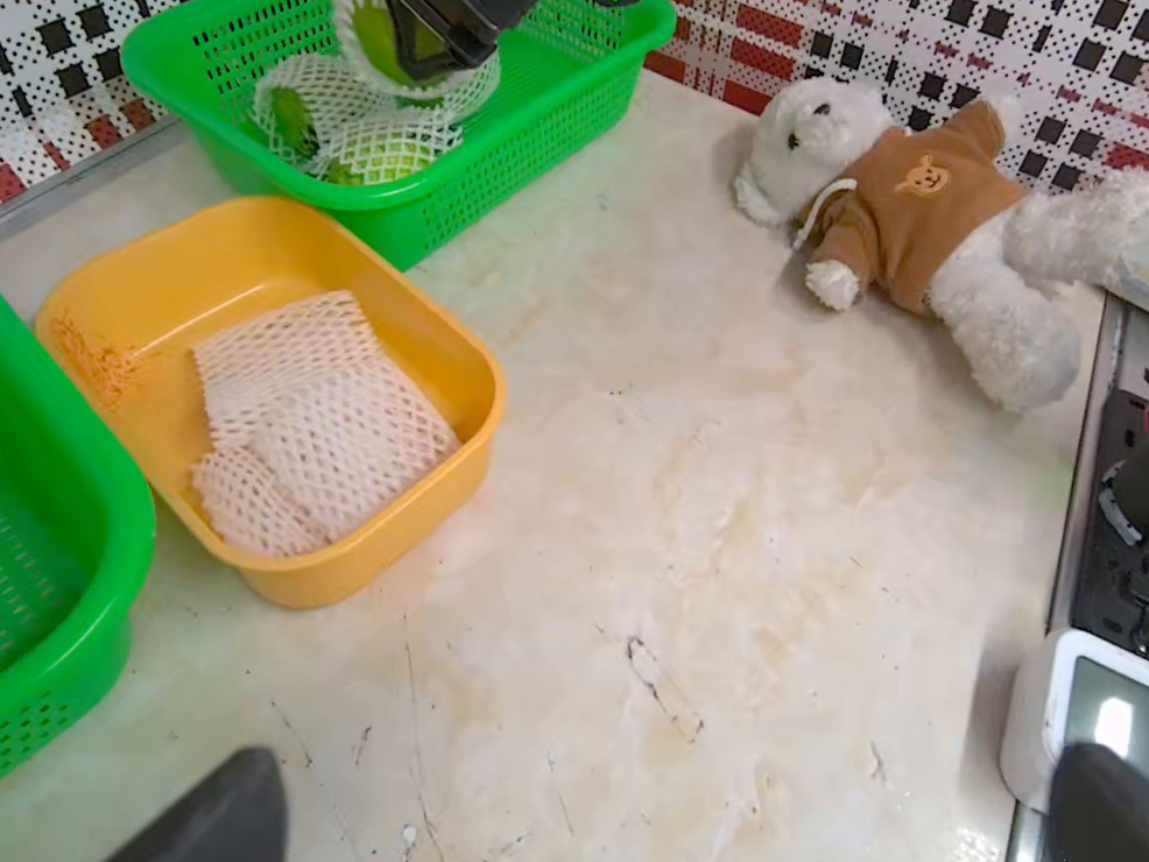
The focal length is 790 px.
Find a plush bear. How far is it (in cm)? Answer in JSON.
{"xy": [906, 214], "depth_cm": 56.7}
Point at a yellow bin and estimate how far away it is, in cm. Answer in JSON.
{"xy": [261, 253], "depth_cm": 51.5}
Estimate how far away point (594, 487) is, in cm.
47.3
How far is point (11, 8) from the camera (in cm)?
55.0
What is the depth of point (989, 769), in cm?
39.7
